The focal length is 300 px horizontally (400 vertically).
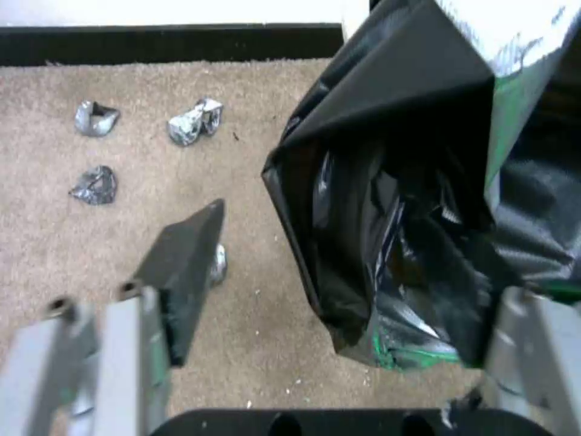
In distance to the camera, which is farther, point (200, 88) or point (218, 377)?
point (200, 88)

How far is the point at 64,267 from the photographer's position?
0.391 meters

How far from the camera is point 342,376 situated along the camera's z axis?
387 millimetres

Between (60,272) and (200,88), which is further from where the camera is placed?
(200,88)

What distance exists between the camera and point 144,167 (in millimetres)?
454

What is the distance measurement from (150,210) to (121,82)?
0.693 feet

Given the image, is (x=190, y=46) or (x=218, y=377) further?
(x=190, y=46)

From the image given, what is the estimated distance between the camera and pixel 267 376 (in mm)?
380

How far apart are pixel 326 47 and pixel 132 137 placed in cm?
37.3

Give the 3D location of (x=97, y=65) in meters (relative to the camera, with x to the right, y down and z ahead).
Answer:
(-0.342, -0.207, 0.521)

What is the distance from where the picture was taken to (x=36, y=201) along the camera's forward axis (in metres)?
0.420

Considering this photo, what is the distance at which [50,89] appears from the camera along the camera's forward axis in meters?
0.493

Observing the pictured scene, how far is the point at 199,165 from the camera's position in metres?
0.465

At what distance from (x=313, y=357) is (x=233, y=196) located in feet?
0.687

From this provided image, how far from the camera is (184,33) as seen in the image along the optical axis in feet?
1.704

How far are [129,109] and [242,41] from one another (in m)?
0.217

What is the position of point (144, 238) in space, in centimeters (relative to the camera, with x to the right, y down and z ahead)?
(-20.3, 1.9, 41.2)

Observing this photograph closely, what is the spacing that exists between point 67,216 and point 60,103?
0.171 m

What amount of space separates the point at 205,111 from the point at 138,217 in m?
0.173

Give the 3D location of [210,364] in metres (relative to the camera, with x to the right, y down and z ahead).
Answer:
(-0.101, 0.138, 0.379)

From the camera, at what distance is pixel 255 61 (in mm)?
564
